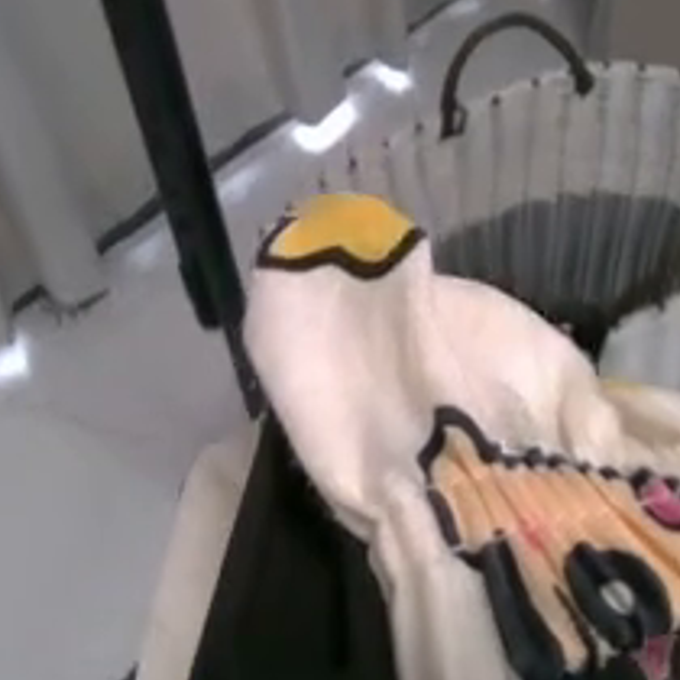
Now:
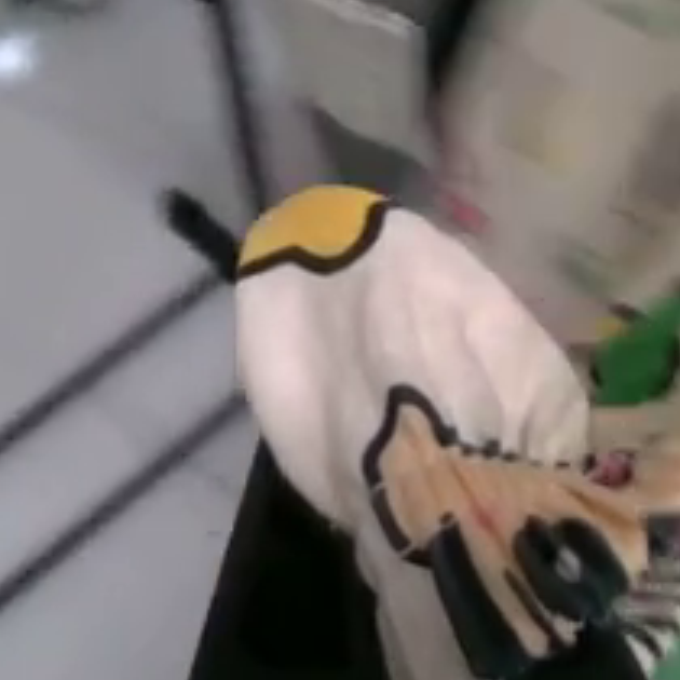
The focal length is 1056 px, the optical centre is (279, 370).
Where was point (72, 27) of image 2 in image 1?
[70, 325]
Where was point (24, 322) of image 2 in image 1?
[58, 633]
